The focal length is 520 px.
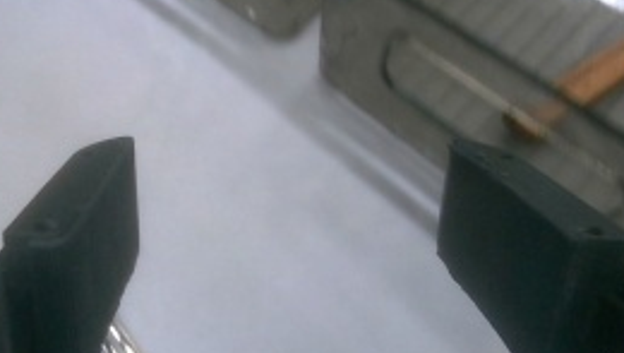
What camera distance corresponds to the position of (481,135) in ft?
0.734

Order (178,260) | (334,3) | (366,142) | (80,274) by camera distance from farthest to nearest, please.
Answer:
(366,142)
(178,260)
(334,3)
(80,274)

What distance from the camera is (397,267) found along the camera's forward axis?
0.203 m

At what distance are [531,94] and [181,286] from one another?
13.6 centimetres

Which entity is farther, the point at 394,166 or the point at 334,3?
the point at 394,166

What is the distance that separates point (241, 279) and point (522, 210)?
0.137 meters

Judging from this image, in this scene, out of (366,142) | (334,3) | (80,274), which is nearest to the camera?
(80,274)

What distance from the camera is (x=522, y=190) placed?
8.3 cm

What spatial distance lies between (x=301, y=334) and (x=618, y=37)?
0.186m

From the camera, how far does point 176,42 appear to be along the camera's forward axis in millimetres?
242

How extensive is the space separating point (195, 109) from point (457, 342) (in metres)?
0.138

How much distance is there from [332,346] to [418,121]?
3.44 inches

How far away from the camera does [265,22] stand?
235 mm

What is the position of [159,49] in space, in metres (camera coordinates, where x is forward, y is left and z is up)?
(0.241, 0.073, 0.061)

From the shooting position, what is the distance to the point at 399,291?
0.654 ft

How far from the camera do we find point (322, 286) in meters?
0.200

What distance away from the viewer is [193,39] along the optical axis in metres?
0.243

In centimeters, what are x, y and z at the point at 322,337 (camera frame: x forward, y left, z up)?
(19.3, -0.3, -5.7)

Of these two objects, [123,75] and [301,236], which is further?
[123,75]

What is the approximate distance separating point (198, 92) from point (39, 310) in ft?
0.580

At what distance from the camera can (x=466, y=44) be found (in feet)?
0.498

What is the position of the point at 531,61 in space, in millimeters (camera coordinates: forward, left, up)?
(236, -93, 50)

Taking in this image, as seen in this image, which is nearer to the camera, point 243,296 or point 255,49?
point 243,296
